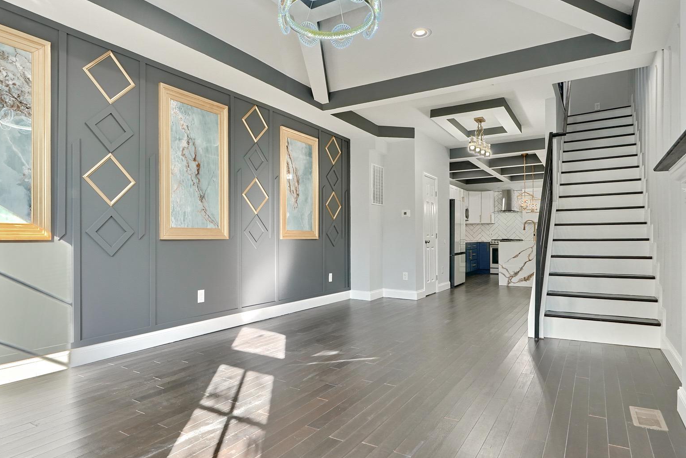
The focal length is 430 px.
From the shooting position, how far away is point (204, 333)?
4370 mm

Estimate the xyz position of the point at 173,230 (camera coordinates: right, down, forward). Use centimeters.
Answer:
(-164, 2, 404)

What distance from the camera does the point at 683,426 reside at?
2383 mm

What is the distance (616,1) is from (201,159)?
3823 millimetres

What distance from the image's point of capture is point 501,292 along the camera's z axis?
26.8 feet

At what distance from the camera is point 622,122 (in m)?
7.21

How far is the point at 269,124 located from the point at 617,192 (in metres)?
4.56

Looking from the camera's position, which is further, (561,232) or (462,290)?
(462,290)

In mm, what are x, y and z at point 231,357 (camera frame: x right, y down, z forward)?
(-954, 1096, 3549)

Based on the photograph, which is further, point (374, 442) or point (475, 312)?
point (475, 312)

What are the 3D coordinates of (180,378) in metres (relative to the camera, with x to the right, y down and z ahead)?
(-1.18, 1.08, 3.00)

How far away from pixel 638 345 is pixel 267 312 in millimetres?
3887

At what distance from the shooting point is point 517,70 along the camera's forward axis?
4.30m

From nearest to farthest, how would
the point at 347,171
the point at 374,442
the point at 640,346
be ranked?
1. the point at 374,442
2. the point at 640,346
3. the point at 347,171

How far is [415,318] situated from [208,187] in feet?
9.82

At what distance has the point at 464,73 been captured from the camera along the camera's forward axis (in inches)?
179

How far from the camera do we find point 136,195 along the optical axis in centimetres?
373

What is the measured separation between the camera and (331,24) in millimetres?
4180

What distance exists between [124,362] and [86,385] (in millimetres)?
557

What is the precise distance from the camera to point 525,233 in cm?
1203

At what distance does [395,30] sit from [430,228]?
13.8ft

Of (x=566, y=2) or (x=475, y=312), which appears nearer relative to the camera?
(x=566, y=2)

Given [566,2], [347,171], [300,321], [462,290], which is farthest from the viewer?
[462,290]
